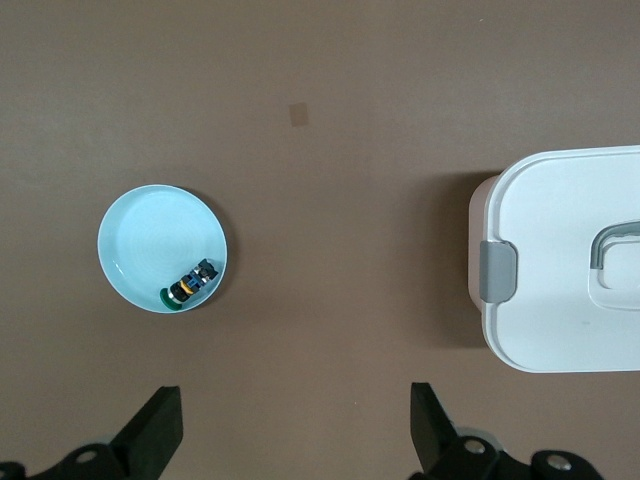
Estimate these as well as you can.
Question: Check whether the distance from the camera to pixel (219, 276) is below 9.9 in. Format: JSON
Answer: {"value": false}

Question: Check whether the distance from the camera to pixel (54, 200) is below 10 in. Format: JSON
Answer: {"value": false}

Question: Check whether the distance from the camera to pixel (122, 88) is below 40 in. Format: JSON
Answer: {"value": true}

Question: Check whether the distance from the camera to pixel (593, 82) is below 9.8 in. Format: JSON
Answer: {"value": false}

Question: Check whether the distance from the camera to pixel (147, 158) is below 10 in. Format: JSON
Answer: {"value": false}

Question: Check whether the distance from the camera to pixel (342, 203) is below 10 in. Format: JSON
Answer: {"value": false}

